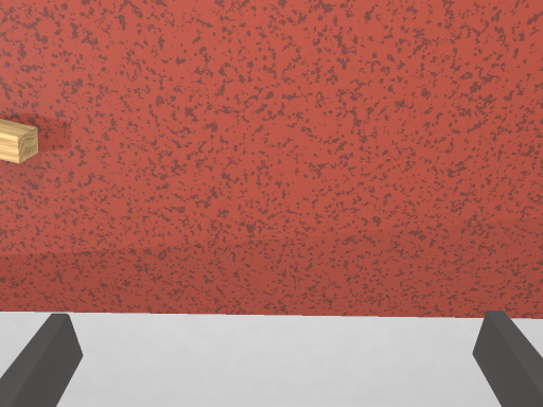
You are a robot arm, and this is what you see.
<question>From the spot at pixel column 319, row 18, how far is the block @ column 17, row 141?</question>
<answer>The segment joining the spot at pixel column 319, row 18 and the block @ column 17, row 141 has a length of 19.2 cm.</answer>
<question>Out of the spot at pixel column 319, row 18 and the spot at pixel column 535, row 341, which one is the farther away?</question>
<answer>Measured from the camera, the farther of the spot at pixel column 319, row 18 and the spot at pixel column 535, row 341 is the spot at pixel column 535, row 341.</answer>
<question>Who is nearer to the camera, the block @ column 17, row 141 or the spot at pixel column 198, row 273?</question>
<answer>Of the block @ column 17, row 141 and the spot at pixel column 198, row 273, the shallower in depth is the block @ column 17, row 141.</answer>
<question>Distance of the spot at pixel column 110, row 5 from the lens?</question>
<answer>The camera is separated from the spot at pixel column 110, row 5 by 21.8 cm.</answer>
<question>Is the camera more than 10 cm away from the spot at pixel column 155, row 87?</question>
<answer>Yes.</answer>
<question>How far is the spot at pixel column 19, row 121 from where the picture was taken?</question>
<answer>The range from the camera to the spot at pixel column 19, row 121 is 25.0 cm.</answer>
